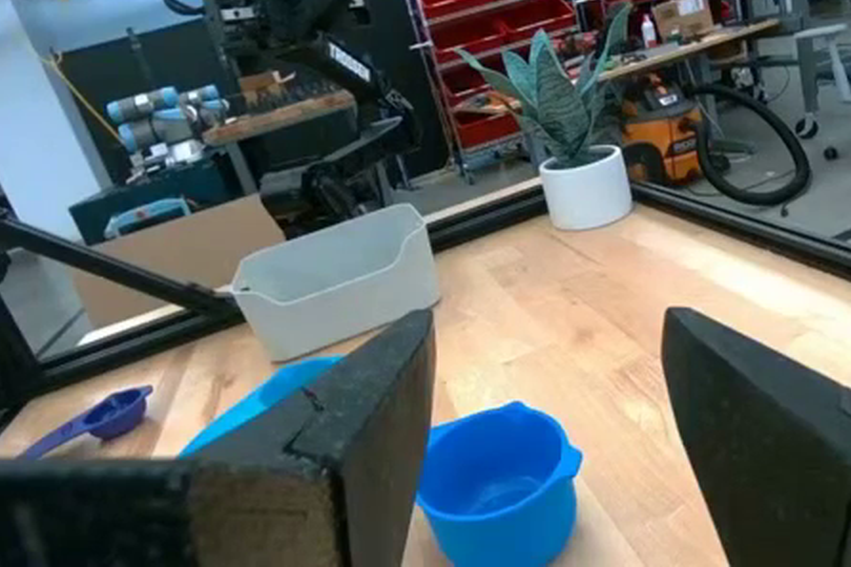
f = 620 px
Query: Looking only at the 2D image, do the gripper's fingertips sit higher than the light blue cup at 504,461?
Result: yes
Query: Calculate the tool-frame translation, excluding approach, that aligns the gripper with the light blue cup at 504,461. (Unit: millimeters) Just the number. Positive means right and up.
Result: -2, -184
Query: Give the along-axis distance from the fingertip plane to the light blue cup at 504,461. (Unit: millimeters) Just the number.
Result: 179
